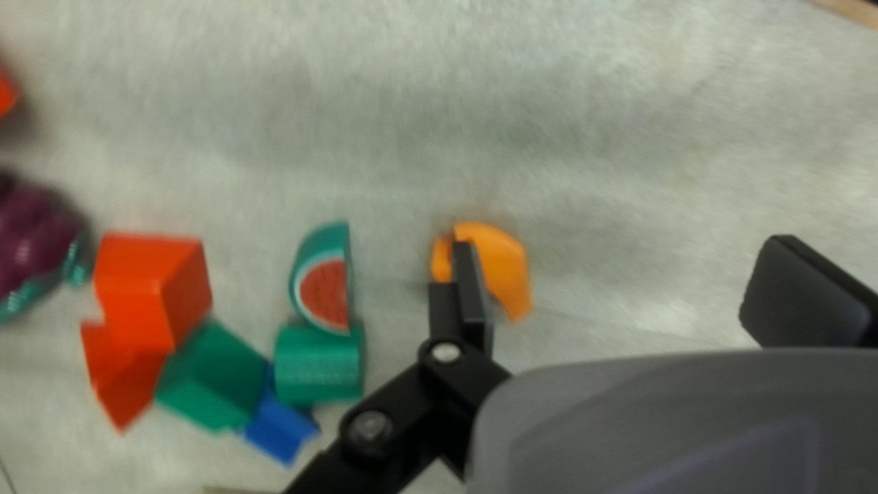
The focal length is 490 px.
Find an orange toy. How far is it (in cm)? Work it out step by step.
Location: (151, 268)
Endpoints: (95, 289), (211, 299)
Size in the image = √((211 − 95)² + (299 − 289)²) = 116 px
True size ≈ 5.3 cm
Distance = focal length × true size / size in the image = 490 × 5.3 / 116 = 22.4 cm
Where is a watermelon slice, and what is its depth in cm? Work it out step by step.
Location: (318, 278)
Endpoints: (318, 229), (320, 328)
Size in the image = √((320 − 318)² + (328 − 229)²) = 99 px
True size ≈ 4.8 cm
Distance = focal length × true size / size in the image = 490 × 4.8 / 99 = 23.8 cm
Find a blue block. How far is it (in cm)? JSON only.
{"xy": [281, 427], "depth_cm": 26.8}
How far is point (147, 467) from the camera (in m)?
0.368
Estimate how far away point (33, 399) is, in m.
0.307
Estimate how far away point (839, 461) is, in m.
0.065
